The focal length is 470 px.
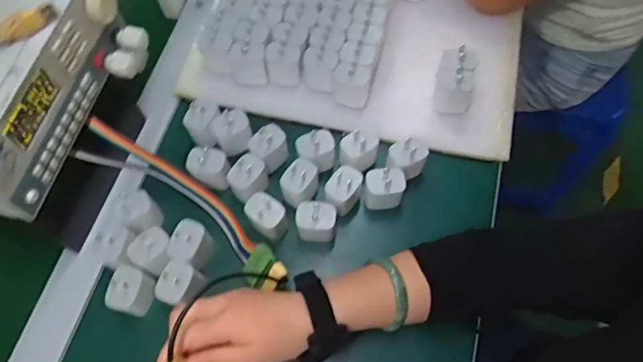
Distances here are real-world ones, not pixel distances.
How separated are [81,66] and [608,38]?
721 mm

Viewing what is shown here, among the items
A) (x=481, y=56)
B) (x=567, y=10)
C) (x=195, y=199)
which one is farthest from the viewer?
(x=567, y=10)

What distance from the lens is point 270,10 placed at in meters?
0.580

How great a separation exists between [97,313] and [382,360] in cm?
30.2

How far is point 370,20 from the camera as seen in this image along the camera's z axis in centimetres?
56.1

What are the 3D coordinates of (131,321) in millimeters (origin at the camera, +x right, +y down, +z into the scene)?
(-201, 149, 502)

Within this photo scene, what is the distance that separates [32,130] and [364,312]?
0.323 meters

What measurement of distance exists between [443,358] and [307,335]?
0.161 m

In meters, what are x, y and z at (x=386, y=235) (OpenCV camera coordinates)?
(0.074, 0.061, 0.536)

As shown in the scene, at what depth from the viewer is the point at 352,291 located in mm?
424

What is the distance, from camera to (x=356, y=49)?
1.783 feet

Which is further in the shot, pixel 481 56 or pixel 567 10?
pixel 567 10

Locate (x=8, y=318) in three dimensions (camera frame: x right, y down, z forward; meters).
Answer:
(-0.390, 0.172, 0.592)

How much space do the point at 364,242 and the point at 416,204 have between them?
76 millimetres

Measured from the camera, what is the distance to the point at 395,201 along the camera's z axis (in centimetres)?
52.8

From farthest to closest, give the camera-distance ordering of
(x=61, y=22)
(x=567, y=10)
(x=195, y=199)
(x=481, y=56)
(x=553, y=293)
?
(x=567, y=10) > (x=481, y=56) > (x=195, y=199) > (x=553, y=293) > (x=61, y=22)

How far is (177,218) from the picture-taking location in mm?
537

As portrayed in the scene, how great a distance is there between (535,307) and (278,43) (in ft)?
1.279

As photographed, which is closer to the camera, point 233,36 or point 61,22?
point 61,22

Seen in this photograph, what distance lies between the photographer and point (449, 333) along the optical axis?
483 mm

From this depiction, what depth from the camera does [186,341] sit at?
15.02 inches

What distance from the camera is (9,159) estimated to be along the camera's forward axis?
37.5cm
